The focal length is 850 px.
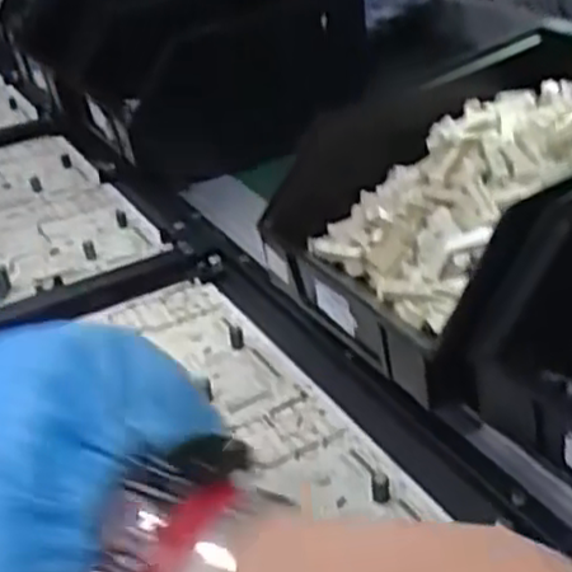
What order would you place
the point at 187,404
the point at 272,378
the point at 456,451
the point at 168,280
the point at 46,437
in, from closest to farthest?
the point at 46,437 < the point at 187,404 < the point at 456,451 < the point at 272,378 < the point at 168,280

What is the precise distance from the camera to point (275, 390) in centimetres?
46.2

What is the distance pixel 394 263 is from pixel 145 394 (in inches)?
8.70

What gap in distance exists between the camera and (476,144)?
0.471 m

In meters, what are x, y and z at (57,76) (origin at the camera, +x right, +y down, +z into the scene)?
(-0.218, -0.200, 0.809)

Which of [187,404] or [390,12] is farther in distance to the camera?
[390,12]

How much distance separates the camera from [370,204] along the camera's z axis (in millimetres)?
489

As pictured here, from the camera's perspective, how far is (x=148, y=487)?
228 millimetres

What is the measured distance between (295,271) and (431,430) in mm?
109

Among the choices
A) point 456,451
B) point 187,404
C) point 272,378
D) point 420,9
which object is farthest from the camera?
point 420,9

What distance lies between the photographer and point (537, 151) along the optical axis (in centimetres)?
45.9

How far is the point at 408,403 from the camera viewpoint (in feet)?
1.453

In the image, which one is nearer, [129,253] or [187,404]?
[187,404]

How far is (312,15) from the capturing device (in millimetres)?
661

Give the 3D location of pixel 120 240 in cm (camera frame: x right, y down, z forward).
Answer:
(-12.4, -3.4, 63.6)

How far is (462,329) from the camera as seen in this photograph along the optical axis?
1.162ft

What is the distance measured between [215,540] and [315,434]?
0.668 ft

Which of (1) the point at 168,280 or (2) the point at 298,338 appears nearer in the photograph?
(2) the point at 298,338

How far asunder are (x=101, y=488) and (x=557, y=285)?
0.220 m

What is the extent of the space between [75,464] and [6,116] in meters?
0.779

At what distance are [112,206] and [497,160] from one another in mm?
346

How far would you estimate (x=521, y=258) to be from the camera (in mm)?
348

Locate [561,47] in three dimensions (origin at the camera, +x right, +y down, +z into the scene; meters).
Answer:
(0.166, -0.144, 0.511)
